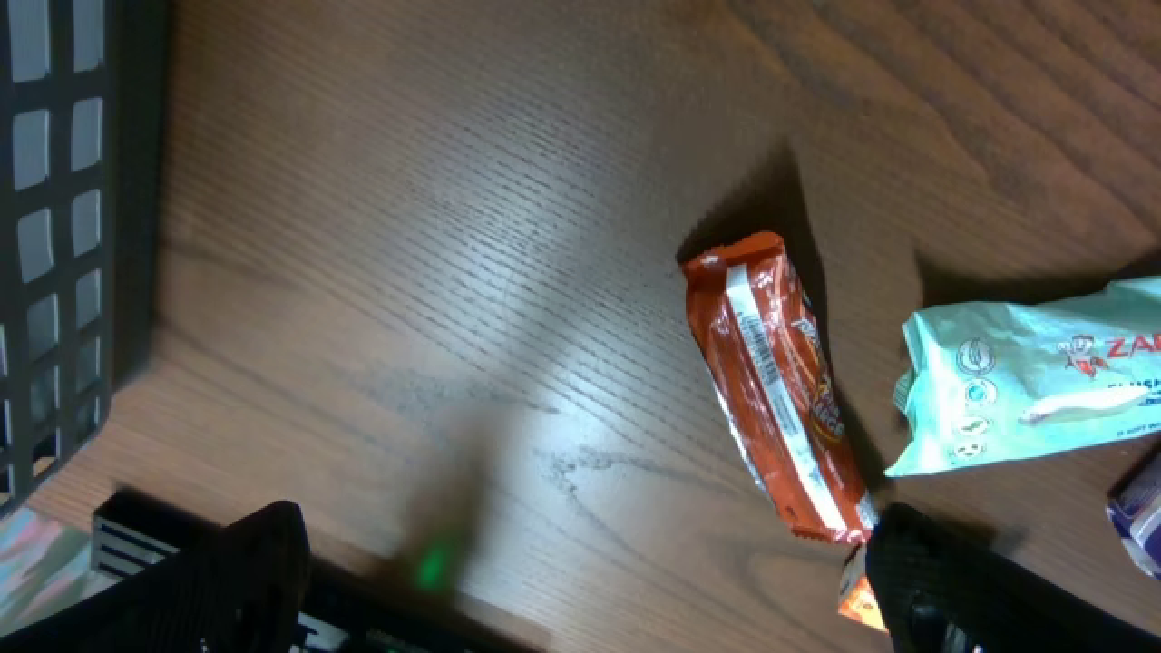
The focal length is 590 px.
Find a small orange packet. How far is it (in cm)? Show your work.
Position in the image: (748, 307)
Endpoints: (728, 417), (830, 379)
Span in pixels = sqrt((830 - 728)^2 + (417 - 379)^2) = 109 px
Actual span: about 4.6 cm
Depth = focal length * actual span / span in pixels = 590 * 4.6 / 109 = 24.9 cm
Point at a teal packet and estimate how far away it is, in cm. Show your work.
Position in the image: (1029, 383)
Endpoints: (1014, 305), (1035, 456)
Span in pixels = sqrt((1035 - 1014)^2 + (456 - 305)^2) = 152 px
Actual span: about 6.0 cm
Depth = focal length * actual span / span in pixels = 590 * 6.0 / 152 = 23.3 cm
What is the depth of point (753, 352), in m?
0.240
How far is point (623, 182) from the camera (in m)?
0.244
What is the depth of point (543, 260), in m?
0.266
